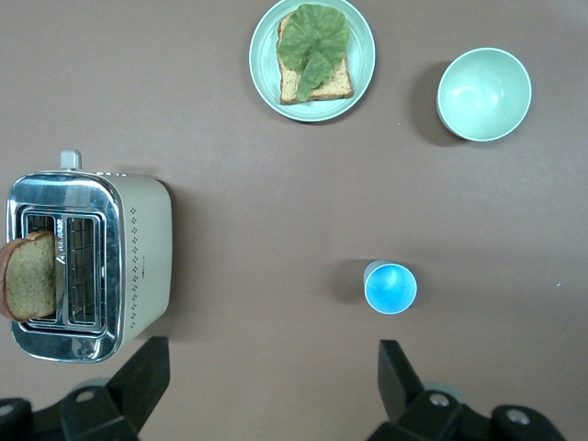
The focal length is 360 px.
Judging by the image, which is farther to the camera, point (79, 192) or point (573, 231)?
point (573, 231)

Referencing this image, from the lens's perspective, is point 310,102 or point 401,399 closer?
point 401,399

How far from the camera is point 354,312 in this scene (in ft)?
2.04

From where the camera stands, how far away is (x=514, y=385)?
62.0cm

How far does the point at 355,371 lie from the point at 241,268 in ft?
0.90

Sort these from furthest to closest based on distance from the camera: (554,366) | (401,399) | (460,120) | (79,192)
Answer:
(554,366), (460,120), (79,192), (401,399)

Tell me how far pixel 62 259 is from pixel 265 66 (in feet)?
1.35

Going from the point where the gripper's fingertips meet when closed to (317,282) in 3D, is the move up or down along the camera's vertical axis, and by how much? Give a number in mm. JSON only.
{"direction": "down", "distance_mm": 39}

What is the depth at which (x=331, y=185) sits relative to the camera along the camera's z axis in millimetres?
602

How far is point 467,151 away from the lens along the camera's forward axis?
584 millimetres

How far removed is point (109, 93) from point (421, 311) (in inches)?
25.82

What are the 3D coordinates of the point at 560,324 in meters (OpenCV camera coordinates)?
(0.453, 0.172, 0.605)

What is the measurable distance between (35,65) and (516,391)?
1.01 metres

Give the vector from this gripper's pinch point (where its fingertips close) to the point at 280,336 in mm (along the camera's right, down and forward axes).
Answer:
(-19, 137, 469)

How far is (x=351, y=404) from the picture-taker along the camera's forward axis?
63.8cm

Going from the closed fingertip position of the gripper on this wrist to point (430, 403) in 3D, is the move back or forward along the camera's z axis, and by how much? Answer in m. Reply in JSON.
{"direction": "back", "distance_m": 0.059}

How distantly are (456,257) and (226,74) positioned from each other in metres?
0.49

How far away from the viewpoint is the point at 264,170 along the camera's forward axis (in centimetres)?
60.5

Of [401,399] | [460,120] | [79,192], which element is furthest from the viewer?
[460,120]

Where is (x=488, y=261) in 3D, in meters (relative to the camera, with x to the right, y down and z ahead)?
(0.325, 0.063, 0.601)

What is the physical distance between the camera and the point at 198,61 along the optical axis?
593mm

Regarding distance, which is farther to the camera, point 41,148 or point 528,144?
point 41,148

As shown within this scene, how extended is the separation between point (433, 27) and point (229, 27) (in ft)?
1.09

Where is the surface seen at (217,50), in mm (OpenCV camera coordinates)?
(-133, -291, 590)

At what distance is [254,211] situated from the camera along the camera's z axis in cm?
61.3

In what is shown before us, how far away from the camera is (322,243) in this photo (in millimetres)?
613

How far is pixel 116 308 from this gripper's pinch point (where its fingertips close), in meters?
0.37
